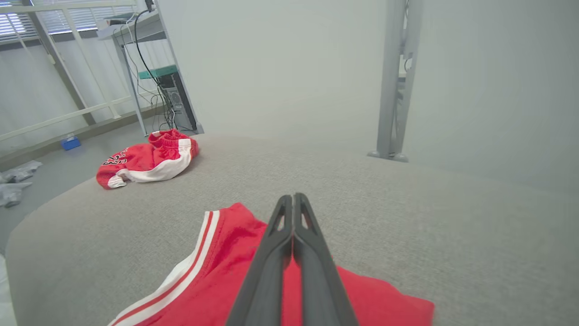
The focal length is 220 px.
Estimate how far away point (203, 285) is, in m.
0.179
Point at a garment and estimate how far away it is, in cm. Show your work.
Position in the image: (149, 162)
Endpoints: (105, 188), (191, 138)
Size in the image = sqrt((191 - 105)^2 + (188 - 138)^2) = 99 px
Real size ≈ 17.8 cm
Depth = focal length * real size / size in the image = 220 * 17.8 / 99 = 39.6 cm
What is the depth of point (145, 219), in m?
0.304
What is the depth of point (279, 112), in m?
0.812
